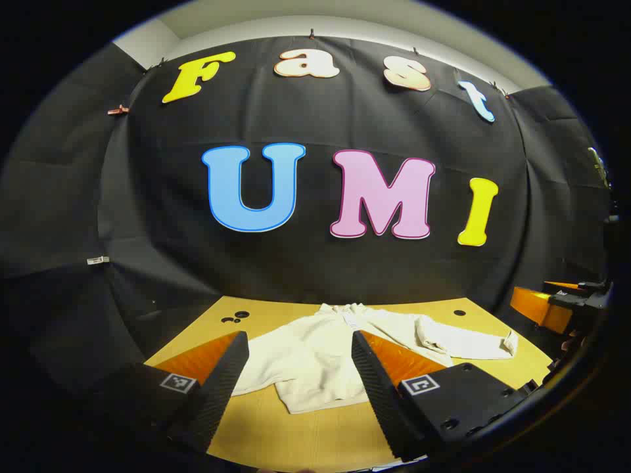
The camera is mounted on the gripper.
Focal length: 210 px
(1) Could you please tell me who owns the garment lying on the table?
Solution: I'm sorry, but the photo can't tell me who owns the garment.
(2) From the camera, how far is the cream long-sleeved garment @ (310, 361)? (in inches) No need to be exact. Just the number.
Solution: 17
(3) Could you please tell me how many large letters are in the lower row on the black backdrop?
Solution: Three letters
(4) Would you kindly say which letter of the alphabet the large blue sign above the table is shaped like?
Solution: The letter U
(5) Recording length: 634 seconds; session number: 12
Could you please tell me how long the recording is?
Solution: The recording is 634 seconds long.
